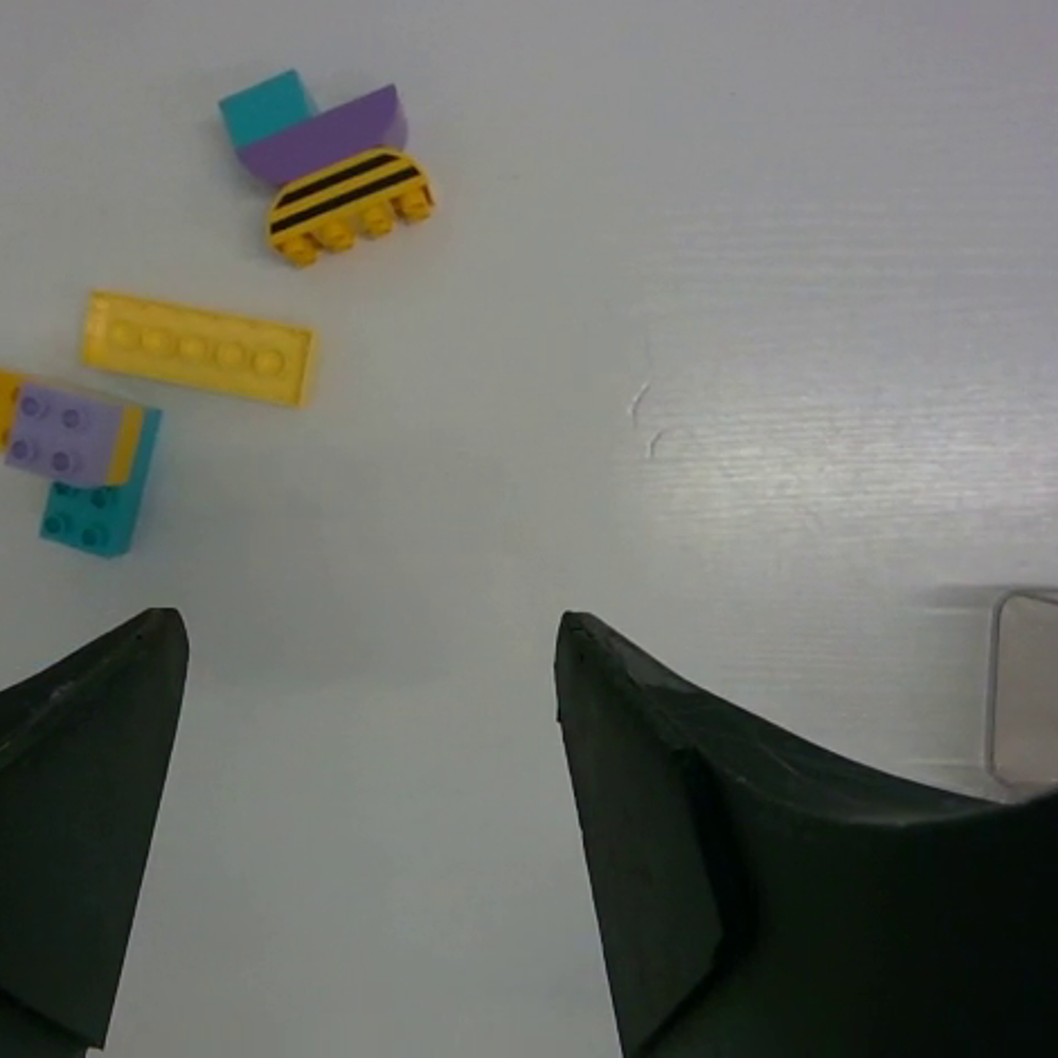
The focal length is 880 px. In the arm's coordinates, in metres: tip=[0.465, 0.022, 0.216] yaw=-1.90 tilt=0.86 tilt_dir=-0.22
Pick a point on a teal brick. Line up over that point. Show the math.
Teal brick: pixel (271, 106)
Going straight down, the gripper lands at: (455, 551)
Offset right in the picture ~ -0.064 m
Offset up in the picture ~ 0.165 m
Picture right, in the arm's axes = (cos(yaw), sin(yaw)) = (cos(-1.90), sin(-1.90)) = (-0.323, -0.946)
Picture up, in the arm's axes = (-sin(yaw), cos(yaw)) = (0.946, -0.323)
Move = offset right * picture right + offset up * picture up = -0.064 * (-0.323, -0.946) + 0.165 * (0.946, -0.323) = (0.177, 0.007) m
New position = tip + move = (0.465, 0.022) + (0.177, 0.007) = (0.642, 0.029) m
Distance to move = sqrt(0.177**2 + 0.007**2) = 0.177 m
Lined up already (within 0.02 m)? 0.177 >= 0.02, so no
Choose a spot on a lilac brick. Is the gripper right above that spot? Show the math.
Lilac brick: pixel (365, 122)
Going straight down, the gripper lands at: (455, 551)
Offset right in the picture ~ -0.028 m
Offset up in the picture ~ 0.157 m
Picture right, in the arm's axes = (cos(yaw), sin(yaw)) = (cos(-1.90), sin(-1.90)) = (-0.323, -0.946)
Picture up, in the arm's axes = (-sin(yaw), cos(yaw)) = (0.946, -0.323)
Move = offset right * picture right + offset up * picture up = -0.028 * (-0.323, -0.946) + 0.157 * (0.946, -0.323) = (0.158, -0.024) m
New position = tip + move = (0.465, 0.022) + (0.158, -0.024) = (0.623, -0.002) m
Distance to move = sqrt(0.158**2 + (-0.024)**2) = 0.160 m
Lined up (within 0.02 m)? 0.160 >= 0.02, so no
